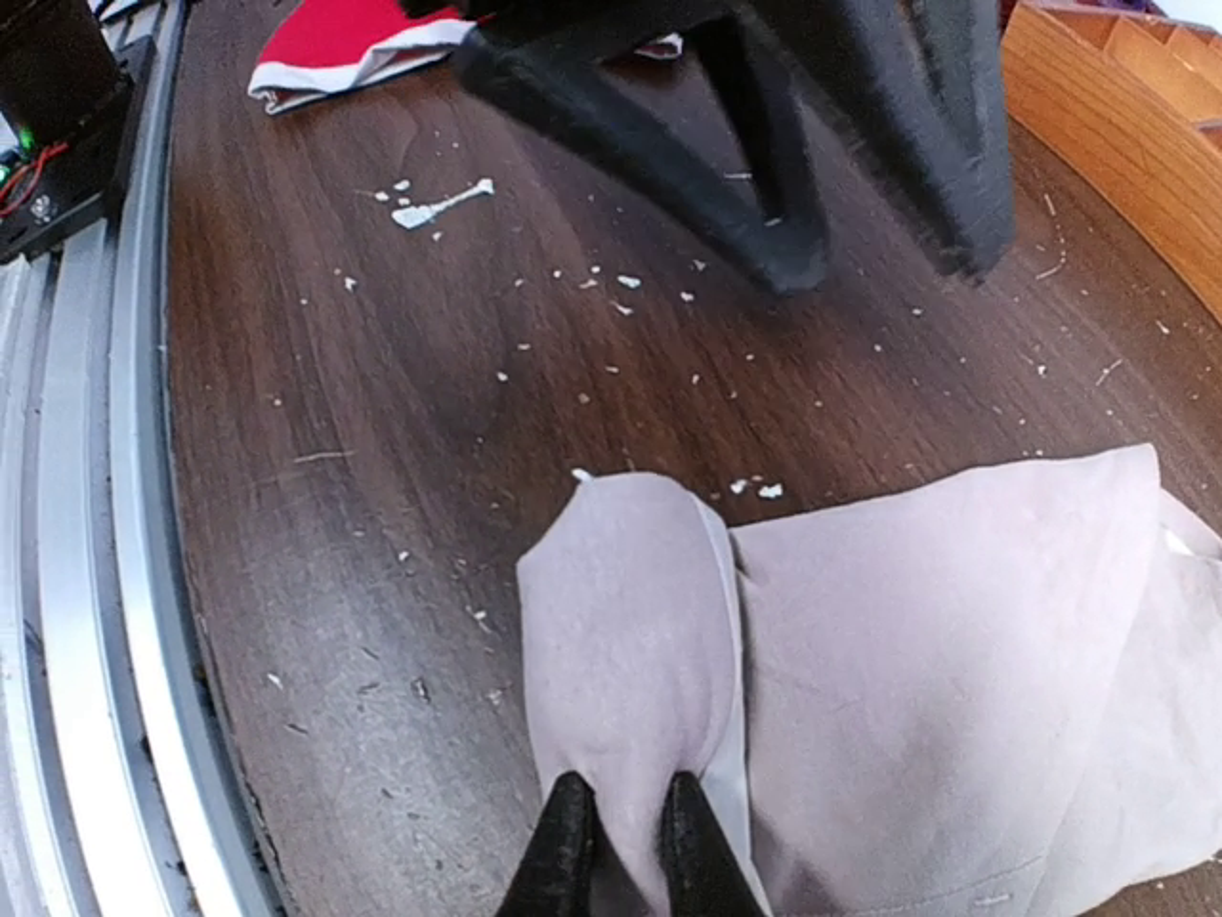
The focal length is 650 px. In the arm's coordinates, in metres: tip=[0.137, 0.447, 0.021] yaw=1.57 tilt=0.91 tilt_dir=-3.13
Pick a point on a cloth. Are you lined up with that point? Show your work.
Cloth: at (982, 650)
Going straight down, the gripper lands at: (630, 802)
Error right in the picture: about 0.063 m
Error up in the picture: about 0.020 m
Picture right, in the arm's axes = (cos(yaw), sin(yaw)) = (cos(1.57), sin(1.57)) = (0.001, 1.000)
Picture up, in the arm's axes = (-sin(yaw), cos(yaw)) = (-1.000, 0.001)
Move = error right * picture right + error up * picture up = 0.063 * (0.001, 1.000) + 0.020 * (-1.000, 0.001) = (-0.020, 0.063) m
New position = tip + move = (0.137, 0.447) + (-0.020, 0.063) = (0.117, 0.510) m
Length of the move = sqrt((-0.020)^2 + 0.063^2) = 0.066 m
Lined up (within 0.02 m)? 0.066 >= 0.02, so no
